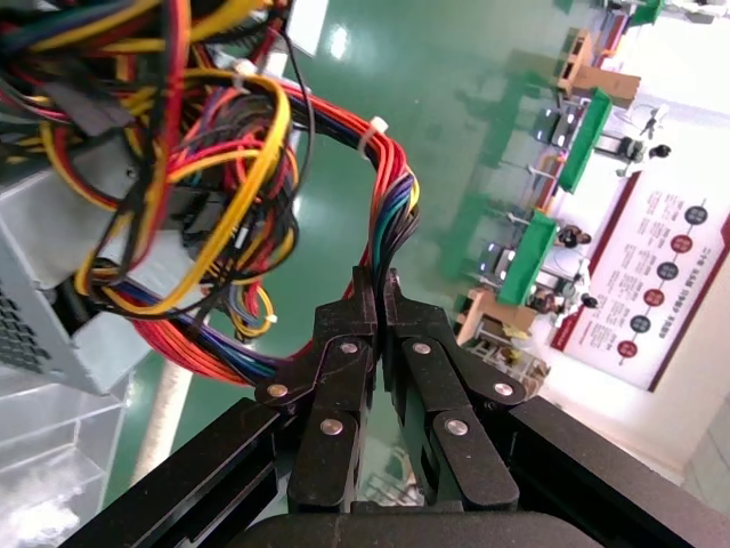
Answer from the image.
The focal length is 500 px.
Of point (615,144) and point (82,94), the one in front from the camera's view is point (82,94).
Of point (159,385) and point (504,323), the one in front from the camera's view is point (159,385).
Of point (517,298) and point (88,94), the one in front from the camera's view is point (88,94).
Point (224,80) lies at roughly 0.18 metres from the camera.
